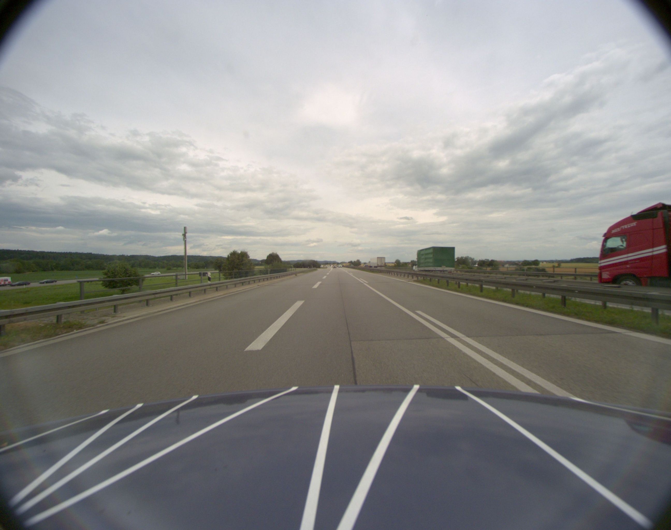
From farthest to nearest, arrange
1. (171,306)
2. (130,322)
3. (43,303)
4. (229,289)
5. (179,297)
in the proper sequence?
1. (43,303)
2. (229,289)
3. (179,297)
4. (171,306)
5. (130,322)

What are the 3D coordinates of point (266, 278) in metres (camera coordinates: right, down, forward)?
(-8.25, 1.30, 27.75)

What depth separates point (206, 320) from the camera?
7.63 metres

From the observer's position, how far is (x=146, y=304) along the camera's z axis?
10.4 m

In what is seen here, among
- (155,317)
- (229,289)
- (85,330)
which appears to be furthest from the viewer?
(229,289)

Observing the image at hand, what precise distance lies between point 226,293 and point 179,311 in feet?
17.2

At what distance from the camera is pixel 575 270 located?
74.1ft

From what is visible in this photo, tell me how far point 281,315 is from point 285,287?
9784 mm

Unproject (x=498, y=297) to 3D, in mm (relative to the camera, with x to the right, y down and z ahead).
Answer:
(6645, 1227, 9663)

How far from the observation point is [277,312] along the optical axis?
848 cm

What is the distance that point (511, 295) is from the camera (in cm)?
1030

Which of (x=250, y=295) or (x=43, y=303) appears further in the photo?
(x=43, y=303)

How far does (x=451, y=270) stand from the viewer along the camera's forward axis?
21.3 m

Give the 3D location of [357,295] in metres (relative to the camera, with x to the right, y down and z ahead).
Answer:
(1.09, 1.43, 12.25)

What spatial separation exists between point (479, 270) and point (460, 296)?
3016cm

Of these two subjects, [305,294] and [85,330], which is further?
[305,294]

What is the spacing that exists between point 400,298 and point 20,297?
10121 centimetres

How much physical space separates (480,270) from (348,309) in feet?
114

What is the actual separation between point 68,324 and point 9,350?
1910 millimetres

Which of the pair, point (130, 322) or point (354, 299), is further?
point (354, 299)

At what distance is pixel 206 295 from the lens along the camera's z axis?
13396 millimetres

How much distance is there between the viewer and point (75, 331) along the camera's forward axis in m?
6.23

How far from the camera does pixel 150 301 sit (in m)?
8.94
